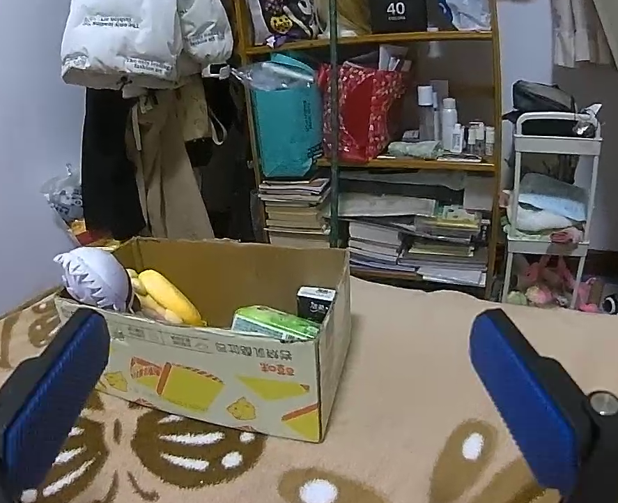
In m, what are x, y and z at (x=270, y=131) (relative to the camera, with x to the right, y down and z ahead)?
(-0.101, -0.315, 1.103)

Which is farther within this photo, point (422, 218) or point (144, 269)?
point (422, 218)

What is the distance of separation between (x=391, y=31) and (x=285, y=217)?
0.59 metres

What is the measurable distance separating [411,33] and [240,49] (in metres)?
0.47

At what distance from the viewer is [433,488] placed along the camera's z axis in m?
0.28

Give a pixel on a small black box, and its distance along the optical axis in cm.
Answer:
(316,300), 40.1 cm

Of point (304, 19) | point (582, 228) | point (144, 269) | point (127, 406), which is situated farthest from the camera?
point (304, 19)

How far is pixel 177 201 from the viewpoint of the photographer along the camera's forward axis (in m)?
1.24

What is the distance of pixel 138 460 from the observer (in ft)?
1.04

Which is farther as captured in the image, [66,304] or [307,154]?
[307,154]

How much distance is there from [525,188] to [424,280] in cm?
38.6

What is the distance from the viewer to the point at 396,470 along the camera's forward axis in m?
0.30

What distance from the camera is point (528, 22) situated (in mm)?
992

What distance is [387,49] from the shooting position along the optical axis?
96.9 cm

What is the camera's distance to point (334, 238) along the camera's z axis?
109.8cm

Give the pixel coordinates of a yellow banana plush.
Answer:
(167, 294)

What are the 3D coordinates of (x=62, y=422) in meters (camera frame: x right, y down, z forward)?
(-0.052, 0.039, 0.077)

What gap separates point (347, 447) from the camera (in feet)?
1.07

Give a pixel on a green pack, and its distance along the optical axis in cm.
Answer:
(274,323), 32.9 cm

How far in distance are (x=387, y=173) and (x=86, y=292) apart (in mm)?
953
